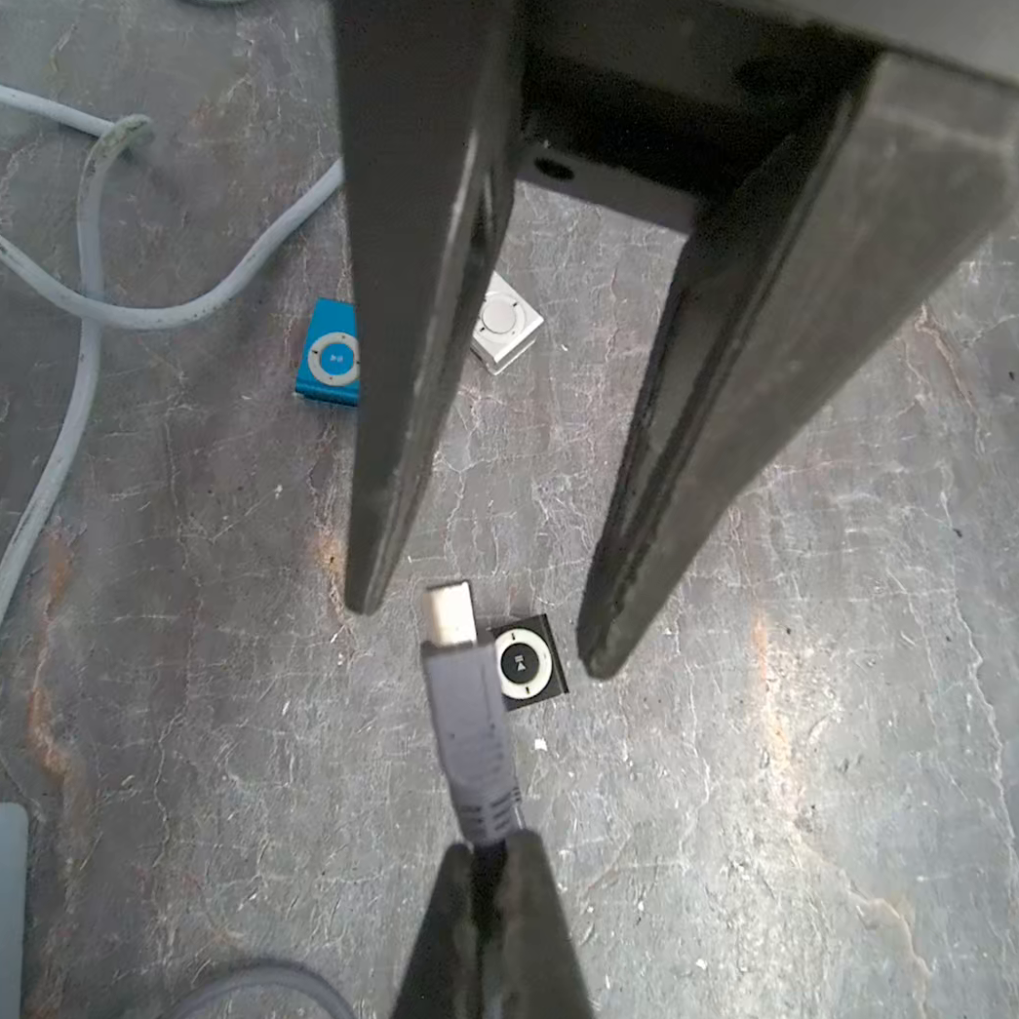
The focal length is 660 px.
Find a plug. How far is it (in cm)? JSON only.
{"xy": [469, 695], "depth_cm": 9.0}
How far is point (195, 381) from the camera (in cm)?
26.9
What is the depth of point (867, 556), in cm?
26.5
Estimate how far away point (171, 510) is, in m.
0.253
